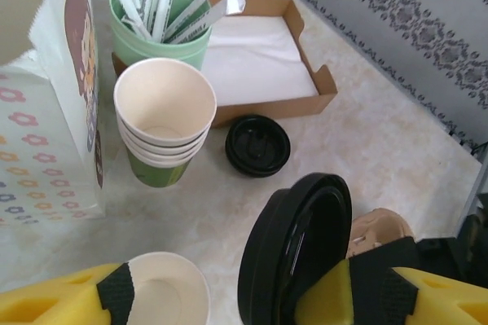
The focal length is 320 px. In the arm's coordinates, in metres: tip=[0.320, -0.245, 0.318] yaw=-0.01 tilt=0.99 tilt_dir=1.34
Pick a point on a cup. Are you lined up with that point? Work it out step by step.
Cup: at (165, 103)
Where the gripper would land if lowered straight down: (166, 321)
Offset right in the image ≈ -0.038 m
Offset up in the image ≈ 0.208 m
Image right, in the arm's axes = (cos(yaw), sin(yaw)) = (cos(-0.01), sin(-0.01)) = (1.000, -0.010)
Image up, in the arm's axes = (-sin(yaw), cos(yaw)) = (0.010, 1.000)
Move = offset right × image right + offset up × image up = -0.038 × (1.000, -0.010) + 0.208 × (0.010, 1.000) = (-0.036, 0.208) m
Goal = tip + move = (0.320, -0.245) + (-0.036, 0.208) = (0.284, -0.037) m
Distance to move = √((-0.036)² + 0.208²) = 0.211 m
Lined up (within 0.02 m)? 0.211 ≥ 0.02, so no
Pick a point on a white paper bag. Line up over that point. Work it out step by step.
White paper bag: at (51, 172)
Where the gripper would land if lowered straight down: (166, 321)
Offset right in the image ≈ -0.111 m
Offset up in the image ≈ 0.095 m
Image right, in the arm's axes = (cos(yaw), sin(yaw)) = (cos(-0.01), sin(-0.01)) = (1.000, -0.010)
Image up, in the arm's axes = (-sin(yaw), cos(yaw)) = (0.010, 1.000)
Move = offset right × image right + offset up × image up = -0.111 × (1.000, -0.010) + 0.095 × (0.010, 1.000) = (-0.110, 0.096) m
Goal = tip + move = (0.320, -0.245) + (-0.110, 0.096) = (0.210, -0.149) m
Distance to move = √((-0.110)² + 0.096²) = 0.146 m
Lined up before moving (within 0.02 m)? 0.146 ≥ 0.02, so no
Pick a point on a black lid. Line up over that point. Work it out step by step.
Black lid: at (257, 142)
Where the gripper would land if lowered straight down: (166, 321)
Offset right in the image ≈ 0.093 m
Offset up in the image ≈ 0.231 m
Image right, in the arm's axes = (cos(yaw), sin(yaw)) = (cos(-0.01), sin(-0.01)) = (1.000, -0.010)
Image up, in the arm's axes = (-sin(yaw), cos(yaw)) = (0.010, 1.000)
Move = offset right × image right + offset up × image up = 0.093 × (1.000, -0.010) + 0.231 × (0.010, 1.000) = (0.095, 0.230) m
Goal = tip + move = (0.320, -0.245) + (0.095, 0.230) = (0.415, -0.015) m
Distance to move = √(0.095² + 0.230²) = 0.249 m
Lined up before moving (within 0.02 m)? 0.249 ≥ 0.02, so no
